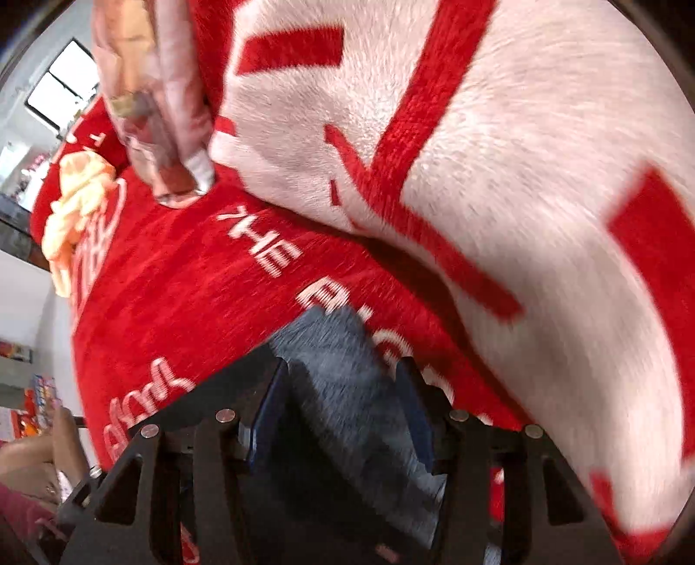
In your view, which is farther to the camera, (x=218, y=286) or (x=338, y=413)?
(x=218, y=286)

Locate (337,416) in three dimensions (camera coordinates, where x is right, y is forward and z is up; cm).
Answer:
(-0.2, 15.5, -7.5)

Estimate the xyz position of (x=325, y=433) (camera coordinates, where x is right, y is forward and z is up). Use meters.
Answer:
(-0.009, 0.151, -0.086)

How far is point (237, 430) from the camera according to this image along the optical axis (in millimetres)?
72

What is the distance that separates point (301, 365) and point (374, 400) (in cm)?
5.2

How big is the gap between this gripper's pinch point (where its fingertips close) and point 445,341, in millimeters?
83

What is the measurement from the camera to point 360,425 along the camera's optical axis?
15.2 cm

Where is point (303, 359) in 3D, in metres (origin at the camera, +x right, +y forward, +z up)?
(-0.024, 0.172, -0.042)

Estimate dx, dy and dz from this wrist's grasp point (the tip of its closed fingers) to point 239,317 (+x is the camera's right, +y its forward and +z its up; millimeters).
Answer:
(-80, 70, 20)

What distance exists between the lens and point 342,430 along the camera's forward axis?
15.1 cm

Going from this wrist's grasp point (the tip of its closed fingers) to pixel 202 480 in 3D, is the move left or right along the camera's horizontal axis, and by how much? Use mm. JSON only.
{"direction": "left", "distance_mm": 36}

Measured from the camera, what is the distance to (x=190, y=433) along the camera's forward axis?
0.070 metres

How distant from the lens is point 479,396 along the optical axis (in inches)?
6.14

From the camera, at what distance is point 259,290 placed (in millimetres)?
203

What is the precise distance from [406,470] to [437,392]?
86 millimetres

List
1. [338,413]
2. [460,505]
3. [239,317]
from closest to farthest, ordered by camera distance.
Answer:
[460,505]
[338,413]
[239,317]

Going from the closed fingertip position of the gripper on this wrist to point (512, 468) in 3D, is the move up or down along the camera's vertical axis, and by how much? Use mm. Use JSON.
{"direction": "down", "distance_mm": 19}

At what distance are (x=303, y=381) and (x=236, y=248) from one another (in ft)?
0.427

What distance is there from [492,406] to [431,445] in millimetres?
117

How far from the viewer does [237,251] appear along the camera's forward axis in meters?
0.218

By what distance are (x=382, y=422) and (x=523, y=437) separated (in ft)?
0.333

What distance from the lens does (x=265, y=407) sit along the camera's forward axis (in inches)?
3.41

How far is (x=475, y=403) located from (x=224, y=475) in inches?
6.40

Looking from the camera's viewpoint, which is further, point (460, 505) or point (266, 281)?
point (266, 281)

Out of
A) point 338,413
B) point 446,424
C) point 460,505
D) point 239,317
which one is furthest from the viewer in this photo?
point 239,317

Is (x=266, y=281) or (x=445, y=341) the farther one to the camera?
(x=266, y=281)

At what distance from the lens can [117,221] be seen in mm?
308
